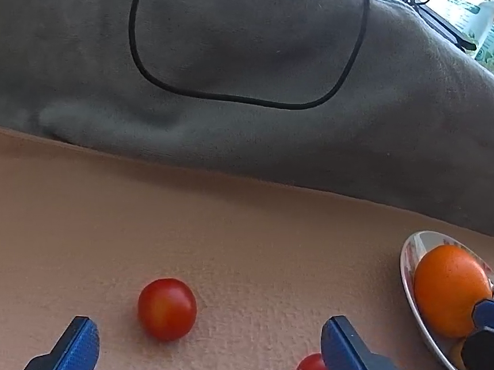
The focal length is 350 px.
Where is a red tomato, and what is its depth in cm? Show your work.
Position in the image: (167, 310)
Endpoints: (167, 278), (167, 341)
Apparent size = 341 - 278 = 63 px
Real size ≈ 3.3 cm
Depth = focal length · real size / apparent size = 350 · 3.3 / 63 = 18.3 cm
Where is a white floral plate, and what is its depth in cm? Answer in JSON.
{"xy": [420, 242], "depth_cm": 27.9}
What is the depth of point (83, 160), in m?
0.263
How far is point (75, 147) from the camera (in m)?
0.261
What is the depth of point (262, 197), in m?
0.293
